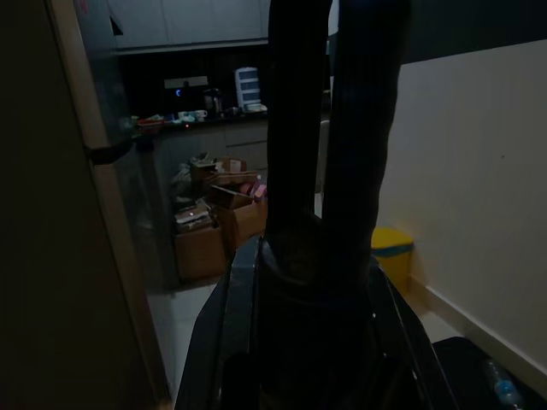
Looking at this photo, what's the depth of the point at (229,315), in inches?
2.9

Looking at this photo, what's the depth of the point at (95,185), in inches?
33.5

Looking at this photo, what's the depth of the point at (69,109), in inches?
31.3

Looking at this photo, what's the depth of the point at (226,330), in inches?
2.7

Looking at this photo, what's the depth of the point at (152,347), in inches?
40.3

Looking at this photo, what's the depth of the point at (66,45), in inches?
29.9

